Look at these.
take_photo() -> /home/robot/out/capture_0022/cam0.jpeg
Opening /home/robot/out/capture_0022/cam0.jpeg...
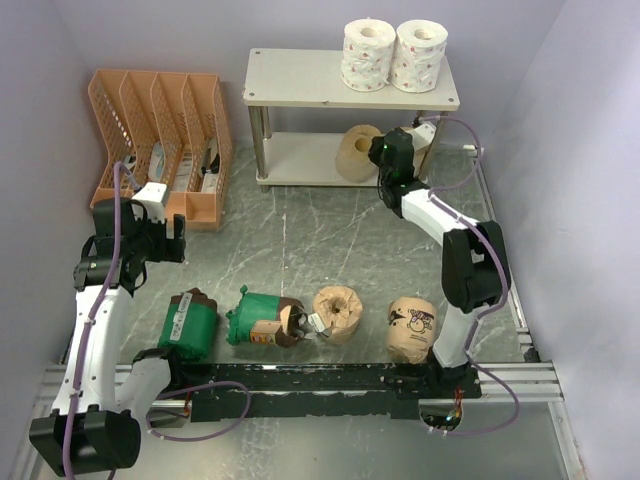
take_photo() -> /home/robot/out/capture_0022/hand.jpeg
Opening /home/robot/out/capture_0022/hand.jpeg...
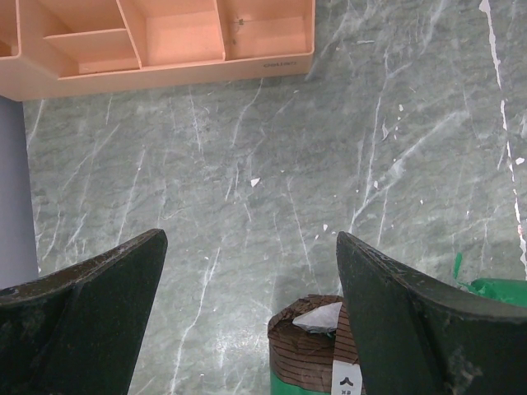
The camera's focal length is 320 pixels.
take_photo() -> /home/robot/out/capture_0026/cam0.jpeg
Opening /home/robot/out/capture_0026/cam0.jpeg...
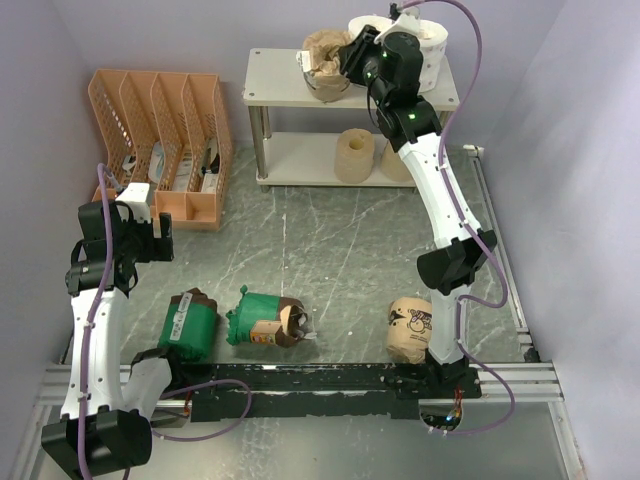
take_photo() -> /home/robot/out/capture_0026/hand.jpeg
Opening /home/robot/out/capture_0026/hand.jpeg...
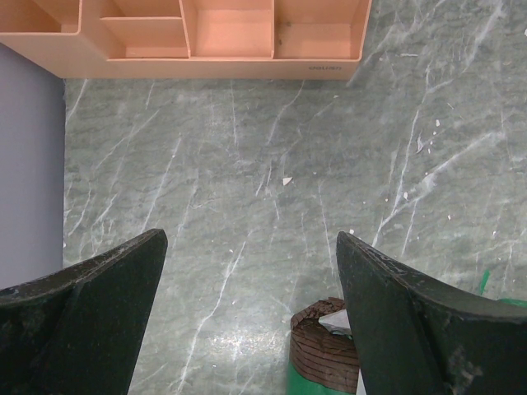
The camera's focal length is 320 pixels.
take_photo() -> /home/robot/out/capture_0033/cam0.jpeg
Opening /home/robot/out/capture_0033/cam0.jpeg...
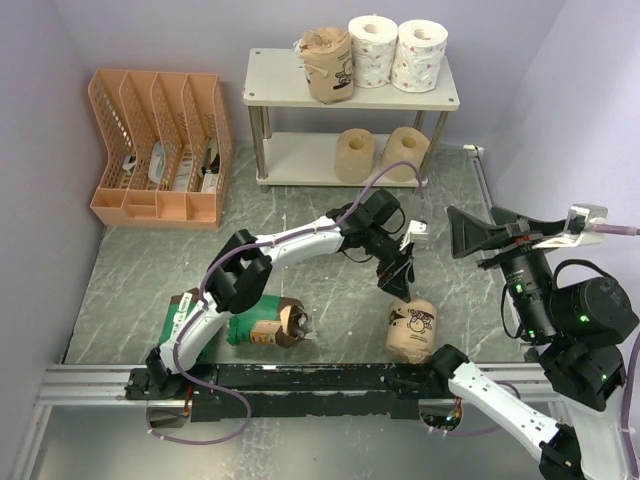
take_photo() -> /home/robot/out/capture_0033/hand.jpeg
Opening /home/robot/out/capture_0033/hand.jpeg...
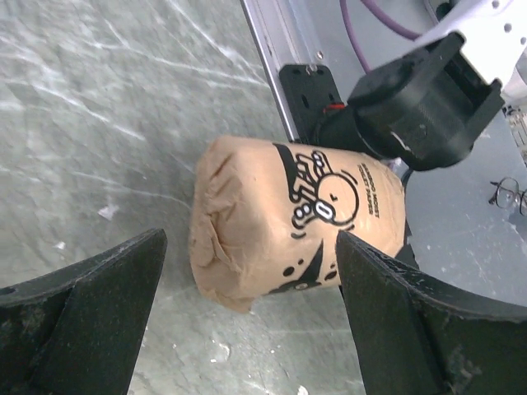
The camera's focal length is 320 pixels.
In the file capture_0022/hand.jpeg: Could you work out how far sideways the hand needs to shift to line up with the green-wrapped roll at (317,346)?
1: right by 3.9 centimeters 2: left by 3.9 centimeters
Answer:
1
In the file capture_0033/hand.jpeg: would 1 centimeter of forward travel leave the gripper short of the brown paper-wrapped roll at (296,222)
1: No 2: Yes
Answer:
2
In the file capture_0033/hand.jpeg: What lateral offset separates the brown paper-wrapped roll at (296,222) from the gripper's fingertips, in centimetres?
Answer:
right by 1.8 centimeters
